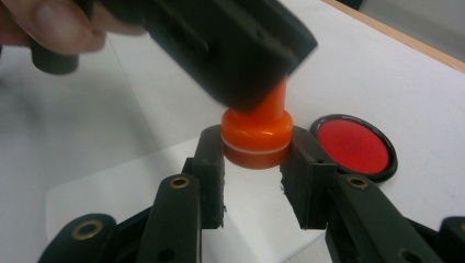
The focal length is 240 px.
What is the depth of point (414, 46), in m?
0.399
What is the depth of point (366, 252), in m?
0.050
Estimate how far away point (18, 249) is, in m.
0.128
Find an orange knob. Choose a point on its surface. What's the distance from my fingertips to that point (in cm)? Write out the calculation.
Where the fingertips would meet: pixel (250, 145), depth ~ 11.2 cm
Orange knob: pixel (256, 129), depth ~ 7.9 cm
Ahead = object depth - fingertip depth = 7.9 - 11.2 = -3.3 cm
Right of the fingertips ~ -0.1 cm
Down from the fingertips ~ -0.7 cm
Distance = sqrt(ahead**2 + right**2 + down**2) = sqrt((-3.3)**2 + (-0.1)**2 + (-0.7)**2) = 3.4 cm
